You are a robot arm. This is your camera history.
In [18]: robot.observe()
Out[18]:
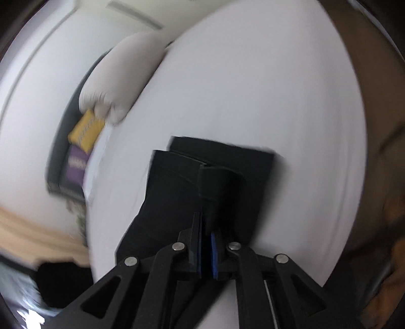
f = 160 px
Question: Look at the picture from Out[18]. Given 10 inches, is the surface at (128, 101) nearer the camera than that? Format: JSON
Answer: {"value": false}

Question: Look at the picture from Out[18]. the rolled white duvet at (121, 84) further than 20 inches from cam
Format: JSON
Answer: {"value": true}

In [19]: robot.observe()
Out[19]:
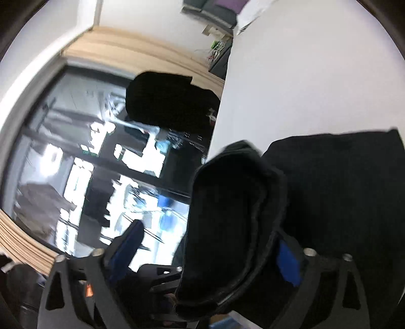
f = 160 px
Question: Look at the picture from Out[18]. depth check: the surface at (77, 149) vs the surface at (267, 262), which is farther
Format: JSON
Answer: {"value": "surface at (77, 149)"}

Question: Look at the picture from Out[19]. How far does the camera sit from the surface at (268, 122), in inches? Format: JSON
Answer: {"value_in": 11.0}

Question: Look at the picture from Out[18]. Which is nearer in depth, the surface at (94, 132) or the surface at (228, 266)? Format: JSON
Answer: {"value": "surface at (228, 266)"}

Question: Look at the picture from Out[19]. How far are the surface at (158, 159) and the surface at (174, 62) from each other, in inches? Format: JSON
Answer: {"value_in": 63.4}

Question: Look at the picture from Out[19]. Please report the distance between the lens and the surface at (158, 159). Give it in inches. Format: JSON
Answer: {"value_in": 102.1}

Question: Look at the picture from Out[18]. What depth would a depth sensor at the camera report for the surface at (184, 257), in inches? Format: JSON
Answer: {"value_in": 3.1}

